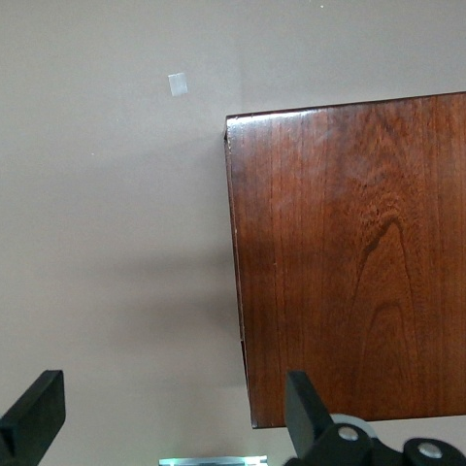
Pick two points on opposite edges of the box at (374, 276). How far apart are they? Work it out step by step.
True size: about 34.2 cm
Edges: (360, 103), (386, 419)
Apparent size = sqrt((386 - 360)^2 + (419 - 103)^2) = 317 px
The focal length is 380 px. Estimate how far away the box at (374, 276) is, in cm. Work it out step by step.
Distance = focal length * true size / apparent size = 380 * 34.2 / 317 = 41.0 cm
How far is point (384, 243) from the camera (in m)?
0.379
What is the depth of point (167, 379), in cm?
64.4
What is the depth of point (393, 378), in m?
0.408
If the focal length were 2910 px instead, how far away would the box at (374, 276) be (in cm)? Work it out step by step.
Distance = focal length * true size / apparent size = 2910 * 34.2 / 317 = 313.9 cm
